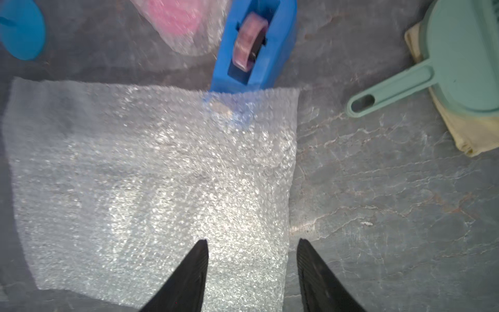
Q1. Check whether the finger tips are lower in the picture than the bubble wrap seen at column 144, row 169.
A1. Yes.

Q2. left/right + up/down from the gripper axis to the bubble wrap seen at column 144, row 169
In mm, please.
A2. Left 145 mm, down 37 mm.

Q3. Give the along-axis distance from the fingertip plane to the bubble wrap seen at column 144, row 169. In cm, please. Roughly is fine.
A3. 14 cm.

